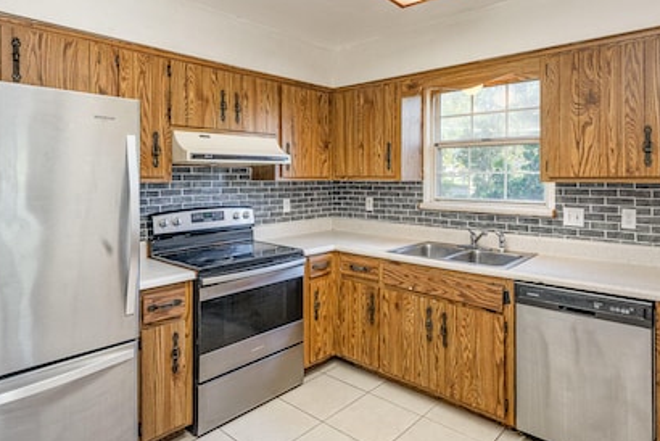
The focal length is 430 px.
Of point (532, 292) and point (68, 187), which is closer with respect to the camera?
point (68, 187)

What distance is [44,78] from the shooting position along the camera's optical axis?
7.24 feet

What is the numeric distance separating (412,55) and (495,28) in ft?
2.17

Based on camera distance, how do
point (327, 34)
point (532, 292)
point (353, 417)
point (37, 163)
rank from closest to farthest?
point (37, 163) → point (532, 292) → point (353, 417) → point (327, 34)

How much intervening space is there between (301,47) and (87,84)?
5.41 ft

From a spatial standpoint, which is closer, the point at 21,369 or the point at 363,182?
the point at 21,369

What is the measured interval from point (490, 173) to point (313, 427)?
2.04m

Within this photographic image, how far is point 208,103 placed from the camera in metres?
2.83

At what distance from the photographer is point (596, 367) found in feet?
6.64

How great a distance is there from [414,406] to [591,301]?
4.18ft

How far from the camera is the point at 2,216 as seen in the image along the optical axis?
5.46 feet

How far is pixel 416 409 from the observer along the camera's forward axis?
2.70 meters

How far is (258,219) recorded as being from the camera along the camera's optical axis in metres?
3.48

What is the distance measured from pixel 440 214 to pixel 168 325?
2.02m

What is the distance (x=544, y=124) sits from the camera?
95.7 inches

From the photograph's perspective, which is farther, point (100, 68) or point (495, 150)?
point (495, 150)

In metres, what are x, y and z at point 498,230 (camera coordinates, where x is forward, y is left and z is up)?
(2.92, -1.19, -0.06)

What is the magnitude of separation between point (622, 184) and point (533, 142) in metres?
0.61

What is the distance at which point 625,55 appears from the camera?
2.07 m

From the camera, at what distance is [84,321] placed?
1913mm

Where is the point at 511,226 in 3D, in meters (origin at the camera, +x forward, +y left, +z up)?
(2.86, -1.26, -0.03)

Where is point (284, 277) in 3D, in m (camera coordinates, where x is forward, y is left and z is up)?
(2.85, 0.28, -0.35)

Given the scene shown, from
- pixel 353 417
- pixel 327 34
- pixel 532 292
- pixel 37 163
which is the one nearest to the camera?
pixel 37 163
